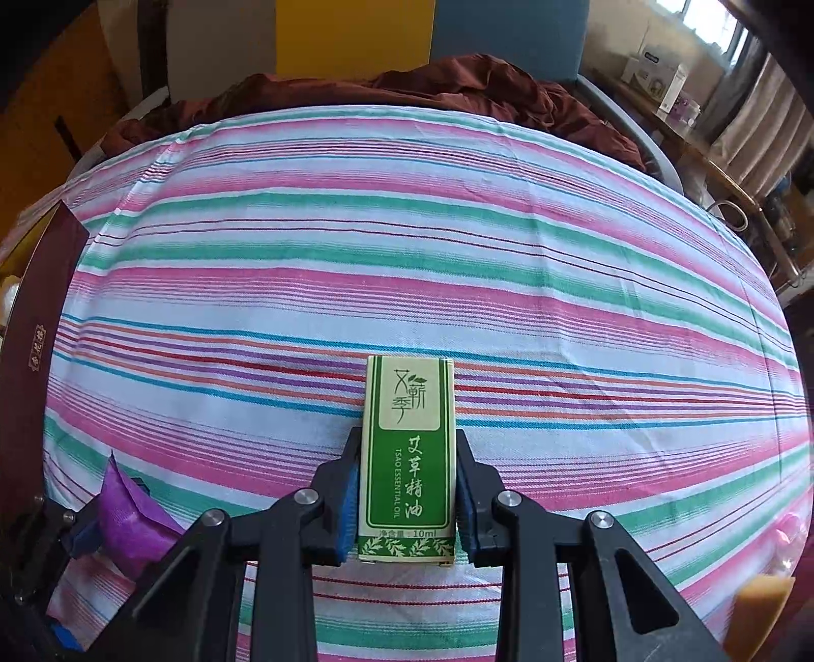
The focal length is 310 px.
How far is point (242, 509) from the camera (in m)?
0.105
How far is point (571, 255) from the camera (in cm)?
17.1
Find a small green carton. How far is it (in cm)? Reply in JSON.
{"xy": [408, 426], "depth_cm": 9.8}
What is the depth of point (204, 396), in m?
0.121
